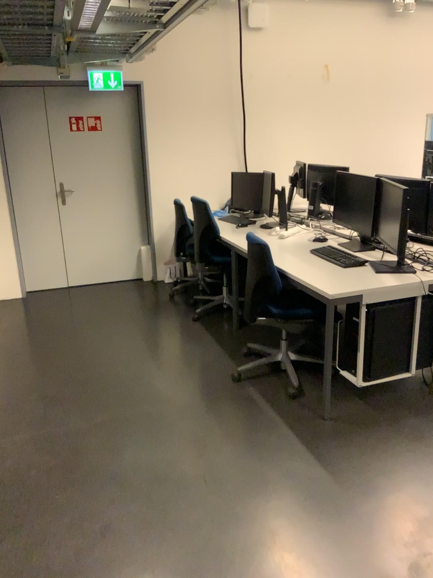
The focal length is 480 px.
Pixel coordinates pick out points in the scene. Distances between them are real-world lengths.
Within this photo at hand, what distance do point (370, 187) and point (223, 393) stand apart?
1.57 m

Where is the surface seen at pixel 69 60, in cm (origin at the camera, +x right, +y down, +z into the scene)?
(-115, -175, 381)

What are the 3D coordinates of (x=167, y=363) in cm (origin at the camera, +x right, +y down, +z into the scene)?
(-34, 56, 337)

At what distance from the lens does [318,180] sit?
14.8ft

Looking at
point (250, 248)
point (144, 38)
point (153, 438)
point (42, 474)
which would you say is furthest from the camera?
point (144, 38)

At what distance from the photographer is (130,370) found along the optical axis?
10.7 feet

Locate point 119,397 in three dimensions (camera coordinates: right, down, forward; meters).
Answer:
(-0.58, 0.70, 2.93)

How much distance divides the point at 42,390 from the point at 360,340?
6.40ft

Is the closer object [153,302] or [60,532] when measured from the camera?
[60,532]

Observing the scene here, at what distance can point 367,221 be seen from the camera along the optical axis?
3.08 metres

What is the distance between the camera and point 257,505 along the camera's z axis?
80.4 inches

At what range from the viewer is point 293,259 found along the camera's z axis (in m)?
3.08

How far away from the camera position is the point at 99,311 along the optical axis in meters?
4.39

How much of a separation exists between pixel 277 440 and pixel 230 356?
1.05 m

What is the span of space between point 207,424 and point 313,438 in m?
0.57

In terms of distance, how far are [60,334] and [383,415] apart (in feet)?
8.27

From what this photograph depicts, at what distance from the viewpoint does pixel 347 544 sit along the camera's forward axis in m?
1.85

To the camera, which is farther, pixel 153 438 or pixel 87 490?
pixel 153 438

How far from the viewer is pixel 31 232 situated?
193 inches

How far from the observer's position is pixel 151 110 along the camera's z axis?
188 inches

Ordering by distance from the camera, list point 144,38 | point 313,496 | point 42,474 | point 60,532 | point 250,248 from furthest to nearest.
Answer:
point 144,38
point 250,248
point 42,474
point 313,496
point 60,532

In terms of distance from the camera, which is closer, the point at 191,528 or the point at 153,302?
the point at 191,528

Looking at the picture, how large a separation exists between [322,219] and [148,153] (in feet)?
6.11
